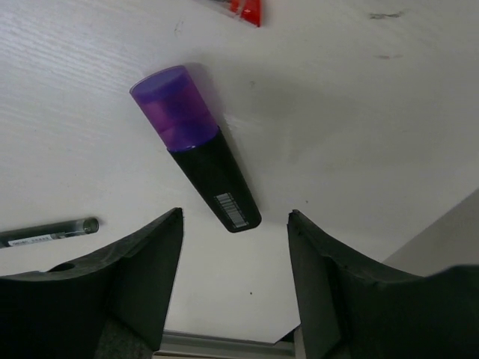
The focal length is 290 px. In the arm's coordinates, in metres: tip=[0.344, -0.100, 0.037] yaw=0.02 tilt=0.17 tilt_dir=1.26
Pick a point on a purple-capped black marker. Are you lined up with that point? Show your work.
Purple-capped black marker: pixel (167, 96)
Spot straight below the gripper: (234, 196)
Offset right in the picture ≈ -0.026 m
Offset up in the picture ≈ 0.059 m
Picture right, in the arm's axes = (cos(yaw), sin(yaw)) = (cos(0.02), sin(0.02)) = (1.000, 0.020)
Picture up, in the arm's axes = (-sin(yaw), cos(yaw)) = (-0.020, 1.000)
Move = offset right × picture right + offset up × picture up = -0.026 × (1.000, 0.020) + 0.059 × (-0.020, 1.000) = (-0.027, 0.058) m
Target = tip + move = (0.344, -0.100) + (-0.027, 0.058) = (0.317, -0.042) m
Length of the move = √((-0.027)² + 0.058²) = 0.064 m
Lined up (within 0.02 m)? 0.064 ≥ 0.02, so no
